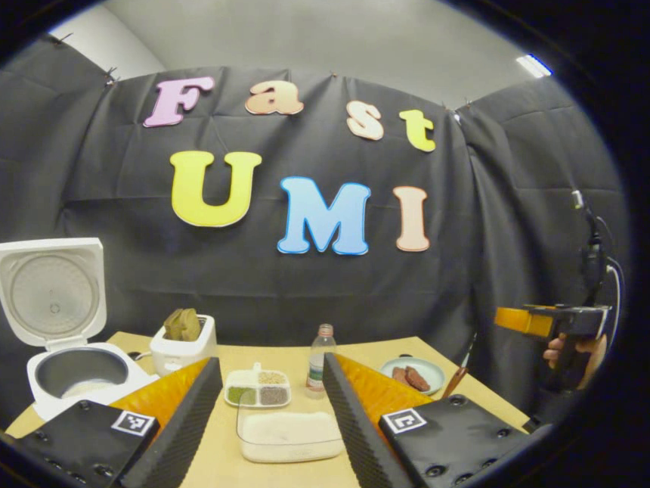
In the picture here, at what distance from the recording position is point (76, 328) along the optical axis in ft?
0.934

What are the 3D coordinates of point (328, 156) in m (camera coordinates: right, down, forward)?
(0.029, -0.406, 0.942)

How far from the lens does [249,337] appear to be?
0.860 metres

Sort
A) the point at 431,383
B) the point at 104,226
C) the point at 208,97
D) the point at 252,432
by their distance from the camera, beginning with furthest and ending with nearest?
the point at 208,97
the point at 104,226
the point at 431,383
the point at 252,432

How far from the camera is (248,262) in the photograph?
0.857 m

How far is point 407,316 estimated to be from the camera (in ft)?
3.347

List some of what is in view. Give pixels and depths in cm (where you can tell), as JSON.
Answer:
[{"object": "small bottle", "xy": [316, 362], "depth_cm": 52.6}, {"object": "white toaster", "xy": [183, 349], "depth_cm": 42.8}, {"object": "white rice cooker", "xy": [78, 372]}]

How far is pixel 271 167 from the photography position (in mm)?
877

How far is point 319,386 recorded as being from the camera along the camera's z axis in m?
0.521

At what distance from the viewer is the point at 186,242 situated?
0.780 metres

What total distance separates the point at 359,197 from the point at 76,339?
1082 millimetres

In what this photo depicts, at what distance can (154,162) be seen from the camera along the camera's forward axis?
0.725 m

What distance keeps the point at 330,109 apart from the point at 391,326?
44.29 inches

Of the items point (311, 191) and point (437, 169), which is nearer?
point (311, 191)

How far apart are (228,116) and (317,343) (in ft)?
3.266

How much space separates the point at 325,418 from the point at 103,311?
1.992 feet

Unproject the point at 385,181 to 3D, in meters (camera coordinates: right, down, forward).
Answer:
(0.272, -0.303, 1.005)
